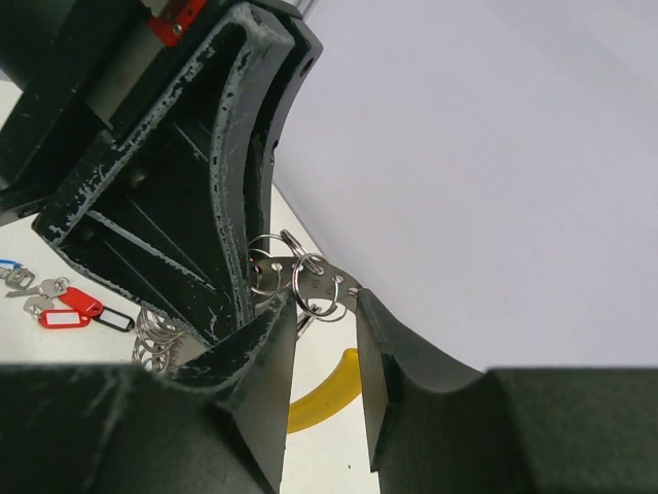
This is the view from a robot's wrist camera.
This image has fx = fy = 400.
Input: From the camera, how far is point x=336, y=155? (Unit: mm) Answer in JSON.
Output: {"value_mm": 824}
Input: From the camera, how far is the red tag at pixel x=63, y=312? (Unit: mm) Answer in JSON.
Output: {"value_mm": 423}
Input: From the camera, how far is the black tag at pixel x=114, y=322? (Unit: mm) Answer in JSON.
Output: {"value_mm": 452}
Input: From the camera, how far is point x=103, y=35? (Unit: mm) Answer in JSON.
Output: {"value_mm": 93}
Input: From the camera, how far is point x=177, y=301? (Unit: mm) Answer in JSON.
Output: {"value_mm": 146}
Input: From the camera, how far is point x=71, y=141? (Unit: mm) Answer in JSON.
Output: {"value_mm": 115}
